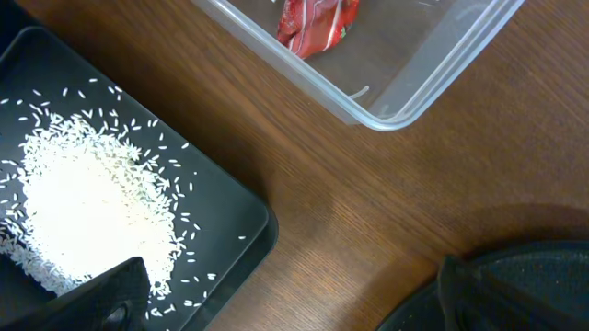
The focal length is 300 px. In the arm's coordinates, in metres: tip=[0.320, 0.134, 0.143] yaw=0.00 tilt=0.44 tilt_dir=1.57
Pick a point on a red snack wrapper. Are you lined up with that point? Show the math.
Red snack wrapper: pixel (316, 19)
Spot straight below the gripper: (293, 203)
Offset right in the picture ≈ 0.014 m
Offset up in the picture ≈ 0.138 m
Picture right, in the arm's axes = (cos(yaw), sin(yaw)) = (cos(0.00), sin(0.00)) = (1.000, 0.000)
Picture up, in the arm's axes = (-sin(yaw), cos(yaw)) = (0.000, 1.000)
Move = offset right * picture right + offset up * picture up = 0.014 * (1.000, 0.000) + 0.138 * (0.000, 1.000) = (0.014, 0.138) m
Target = tip + move = (0.320, 0.134) + (0.014, 0.138) = (0.334, 0.272) m
Length of the move = sqrt(0.014^2 + 0.138^2) = 0.139 m
Lined up (within 0.02 m)? 0.139 >= 0.02, so no
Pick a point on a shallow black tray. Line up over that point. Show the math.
Shallow black tray: pixel (41, 65)
Spot straight below the gripper: (293, 203)
Offset right in the picture ≈ -0.201 m
Offset up in the picture ≈ 0.109 m
Picture right, in the arm's axes = (cos(yaw), sin(yaw)) = (cos(0.00), sin(0.00)) = (1.000, 0.000)
Picture up, in the arm's axes = (-sin(yaw), cos(yaw)) = (0.000, 1.000)
Move = offset right * picture right + offset up * picture up = -0.201 * (1.000, 0.000) + 0.109 * (0.000, 1.000) = (-0.201, 0.109) m
Target = tip + move = (0.320, 0.134) + (-0.201, 0.109) = (0.119, 0.243) m
Length of the move = sqrt((-0.201)^2 + 0.109^2) = 0.229 m
Lined up before the move (within 0.02 m)? 0.229 >= 0.02, so no
